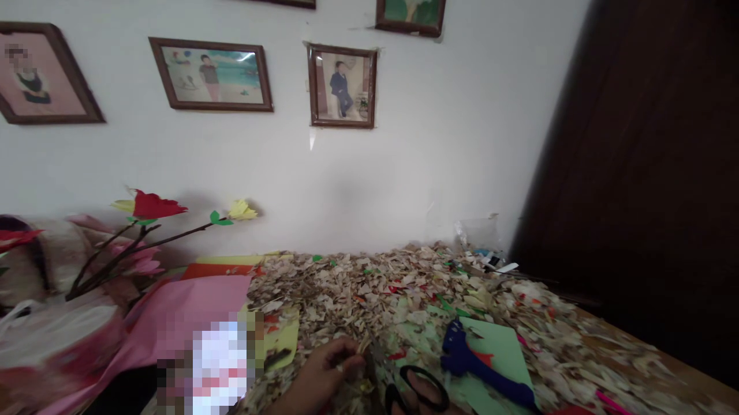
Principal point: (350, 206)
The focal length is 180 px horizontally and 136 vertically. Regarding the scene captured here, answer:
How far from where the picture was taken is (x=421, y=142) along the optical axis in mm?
494

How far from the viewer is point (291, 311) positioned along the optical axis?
1.281 feet

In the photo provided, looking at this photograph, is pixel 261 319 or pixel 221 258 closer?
pixel 261 319

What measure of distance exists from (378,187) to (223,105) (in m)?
0.434

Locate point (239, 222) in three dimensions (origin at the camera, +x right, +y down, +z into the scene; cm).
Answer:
(-30.6, 5.8, 50.6)

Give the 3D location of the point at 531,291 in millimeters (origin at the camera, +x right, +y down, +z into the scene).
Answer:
(435, 271, 440)

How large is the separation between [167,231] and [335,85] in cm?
62.1

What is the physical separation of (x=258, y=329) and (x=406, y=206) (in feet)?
1.636

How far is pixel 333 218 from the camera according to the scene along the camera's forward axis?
1.780 feet

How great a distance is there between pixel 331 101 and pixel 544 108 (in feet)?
1.980

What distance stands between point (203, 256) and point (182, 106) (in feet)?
1.585

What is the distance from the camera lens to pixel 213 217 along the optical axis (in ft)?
1.414

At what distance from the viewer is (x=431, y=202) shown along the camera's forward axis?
0.571 metres

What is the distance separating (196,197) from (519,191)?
3.162 ft

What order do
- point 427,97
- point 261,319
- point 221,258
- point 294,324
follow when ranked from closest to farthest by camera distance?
point 261,319 < point 294,324 < point 427,97 < point 221,258

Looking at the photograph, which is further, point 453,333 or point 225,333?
point 225,333

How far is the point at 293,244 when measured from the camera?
0.548m

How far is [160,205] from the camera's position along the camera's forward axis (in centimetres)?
33.2

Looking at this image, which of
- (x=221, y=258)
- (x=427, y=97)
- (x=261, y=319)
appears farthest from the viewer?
(x=221, y=258)

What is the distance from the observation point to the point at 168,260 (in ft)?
1.635

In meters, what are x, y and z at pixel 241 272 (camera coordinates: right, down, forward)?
(-0.292, 0.232, 0.492)

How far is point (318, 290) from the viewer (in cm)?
47.2
